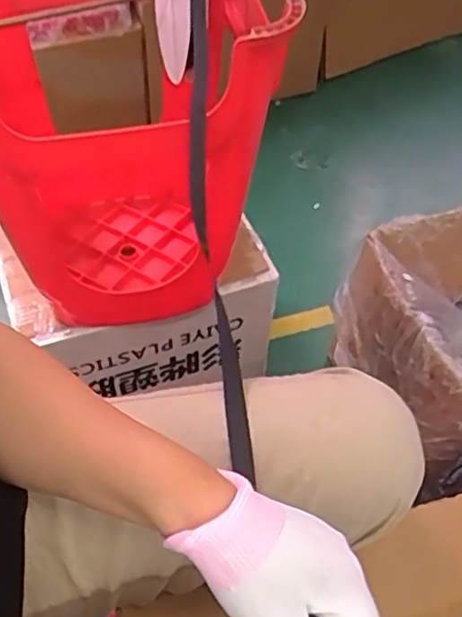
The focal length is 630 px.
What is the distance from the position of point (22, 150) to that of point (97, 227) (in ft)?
1.412

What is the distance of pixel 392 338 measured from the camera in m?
0.989

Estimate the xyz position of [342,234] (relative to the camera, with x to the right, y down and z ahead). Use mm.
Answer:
(250, -165, 1494)

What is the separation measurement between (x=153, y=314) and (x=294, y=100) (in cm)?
121.1

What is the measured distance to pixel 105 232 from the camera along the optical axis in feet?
3.381

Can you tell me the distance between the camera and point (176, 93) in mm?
844

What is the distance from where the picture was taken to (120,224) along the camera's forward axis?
1.049 metres

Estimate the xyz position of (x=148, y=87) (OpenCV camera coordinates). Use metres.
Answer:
(-0.207, -0.534, 1.580)

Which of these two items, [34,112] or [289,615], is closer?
[289,615]

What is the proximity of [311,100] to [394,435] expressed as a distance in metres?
1.578

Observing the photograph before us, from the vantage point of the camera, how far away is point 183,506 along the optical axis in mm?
325

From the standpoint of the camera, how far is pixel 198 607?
0.521m

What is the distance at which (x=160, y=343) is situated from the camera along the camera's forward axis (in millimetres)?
1014

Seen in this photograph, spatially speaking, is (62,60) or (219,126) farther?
(62,60)

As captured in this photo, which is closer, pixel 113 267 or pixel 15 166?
pixel 15 166

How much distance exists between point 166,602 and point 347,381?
0.247 m

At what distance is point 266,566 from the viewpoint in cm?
30.5

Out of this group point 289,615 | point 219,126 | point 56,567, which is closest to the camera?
point 289,615

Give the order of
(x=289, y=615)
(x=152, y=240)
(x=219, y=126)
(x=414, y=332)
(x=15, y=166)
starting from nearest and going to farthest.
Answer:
(x=289, y=615)
(x=15, y=166)
(x=219, y=126)
(x=414, y=332)
(x=152, y=240)

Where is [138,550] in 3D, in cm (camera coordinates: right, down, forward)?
(-6.8, 17.8, 44.5)

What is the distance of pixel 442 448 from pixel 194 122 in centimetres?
61.3

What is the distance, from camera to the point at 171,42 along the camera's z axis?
79.9 centimetres
